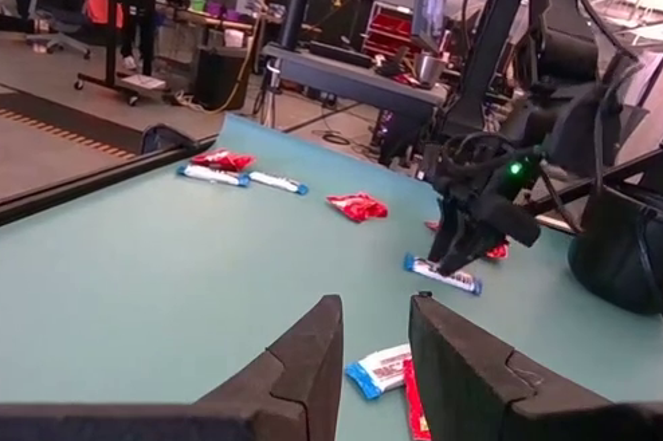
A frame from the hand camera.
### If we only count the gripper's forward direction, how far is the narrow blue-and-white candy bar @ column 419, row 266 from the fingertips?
Close to 371mm.

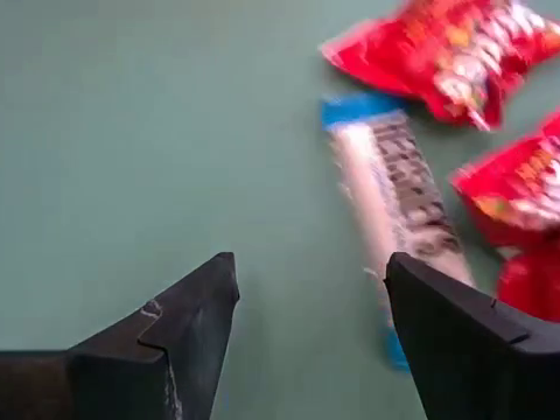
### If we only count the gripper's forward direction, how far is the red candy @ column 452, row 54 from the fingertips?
Close to 50mm.

